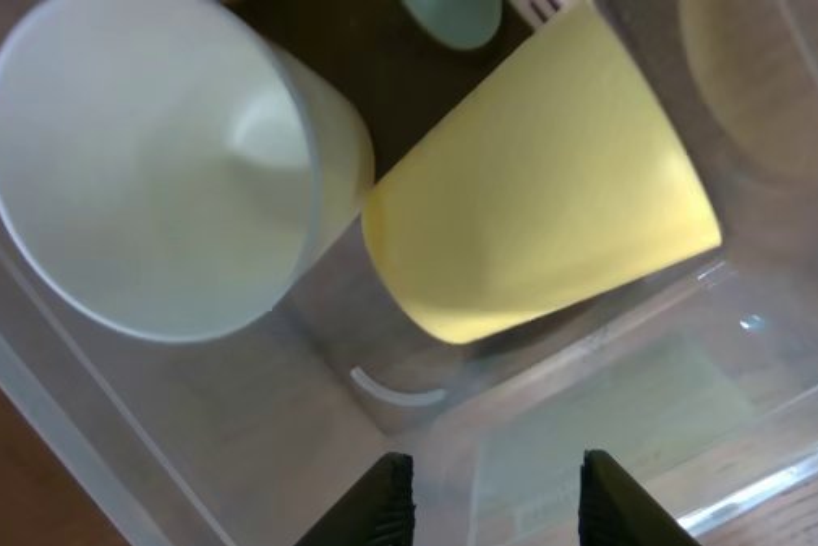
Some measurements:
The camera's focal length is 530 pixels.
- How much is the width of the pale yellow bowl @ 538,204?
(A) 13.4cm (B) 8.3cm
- B
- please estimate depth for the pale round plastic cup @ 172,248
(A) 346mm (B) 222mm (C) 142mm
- C
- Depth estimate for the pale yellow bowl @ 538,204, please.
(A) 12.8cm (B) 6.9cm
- A
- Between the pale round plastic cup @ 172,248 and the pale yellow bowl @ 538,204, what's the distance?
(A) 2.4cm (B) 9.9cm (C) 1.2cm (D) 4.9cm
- B
